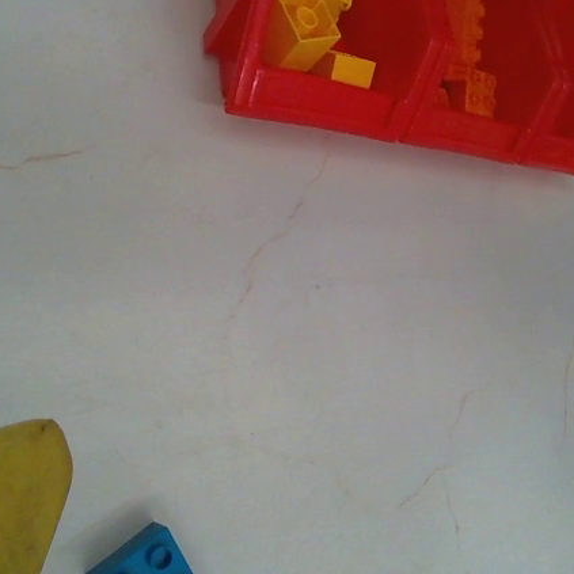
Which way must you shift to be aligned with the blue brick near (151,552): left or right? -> left
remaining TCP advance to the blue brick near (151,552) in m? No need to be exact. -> 0.06 metres
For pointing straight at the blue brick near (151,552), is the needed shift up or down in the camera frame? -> down
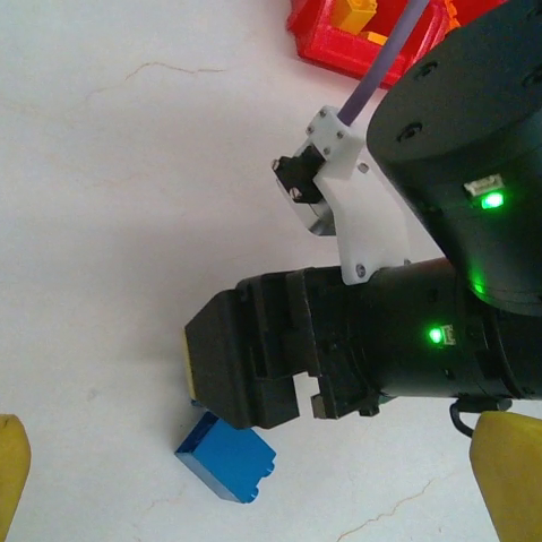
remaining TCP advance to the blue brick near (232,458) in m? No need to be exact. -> 0.10 metres
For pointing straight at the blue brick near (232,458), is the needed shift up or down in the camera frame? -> down
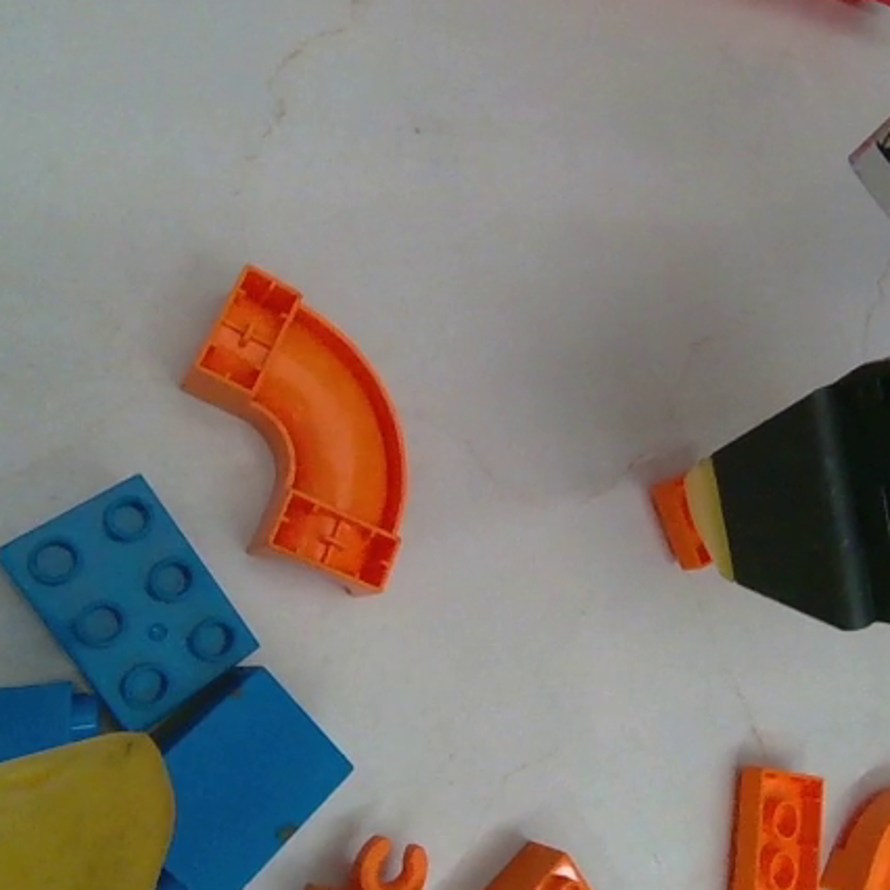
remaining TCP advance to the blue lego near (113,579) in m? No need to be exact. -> 0.08 metres
